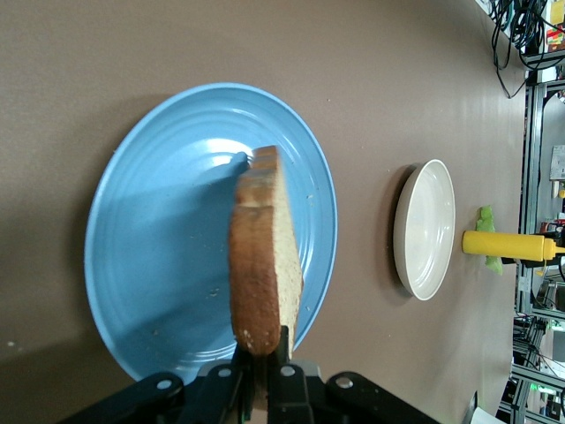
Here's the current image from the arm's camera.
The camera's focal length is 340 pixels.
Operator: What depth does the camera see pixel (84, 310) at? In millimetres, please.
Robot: About 177 mm from the camera.
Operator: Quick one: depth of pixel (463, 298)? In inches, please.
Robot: 30.0 in from the camera.
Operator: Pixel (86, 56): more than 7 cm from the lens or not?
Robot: yes
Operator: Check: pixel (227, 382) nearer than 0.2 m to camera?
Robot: yes
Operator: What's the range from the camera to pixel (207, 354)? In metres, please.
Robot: It's 0.223 m away.
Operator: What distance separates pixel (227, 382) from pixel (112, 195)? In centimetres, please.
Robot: Somewhere around 10.8 cm.
